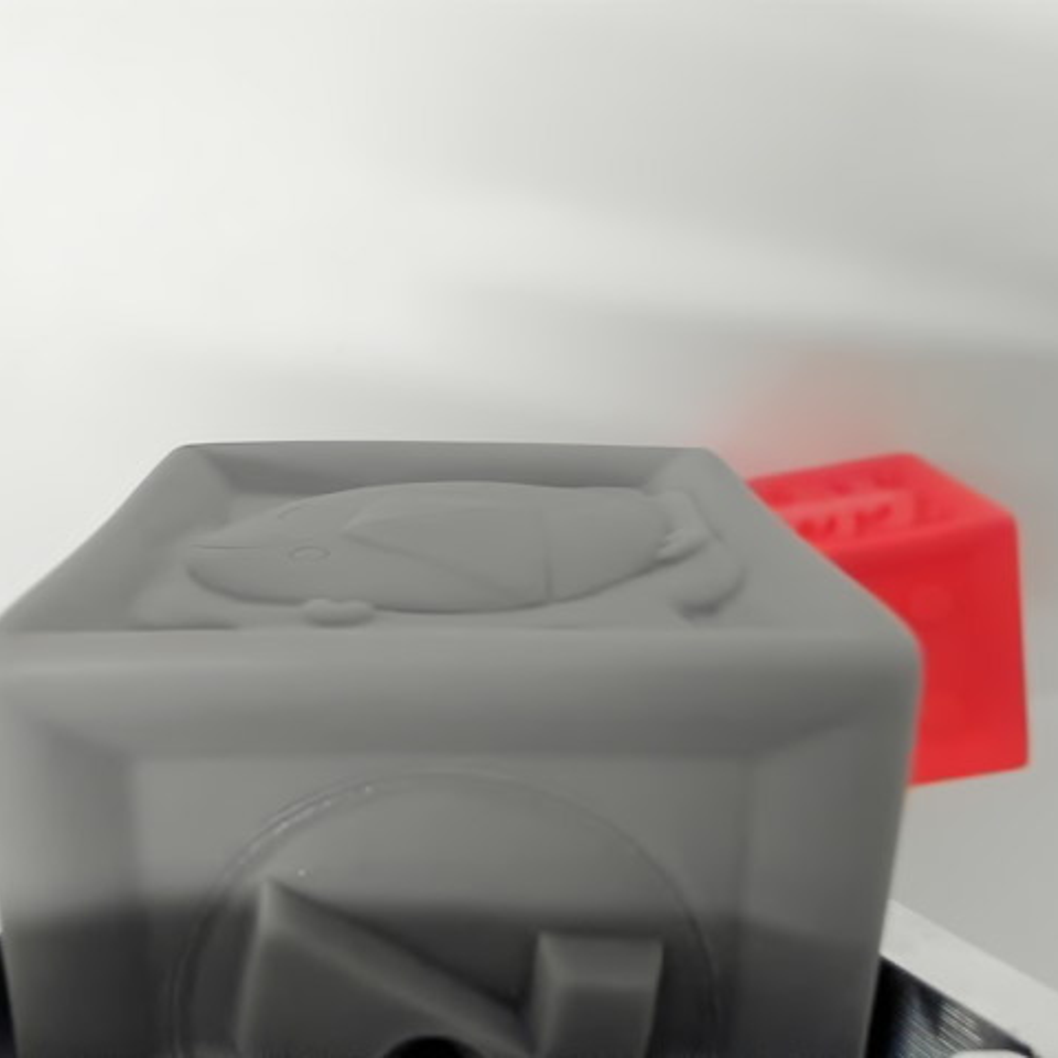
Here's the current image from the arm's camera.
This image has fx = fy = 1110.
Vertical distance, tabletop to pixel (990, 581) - 47 mm
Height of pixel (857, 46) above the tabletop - 0 mm
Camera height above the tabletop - 253 mm
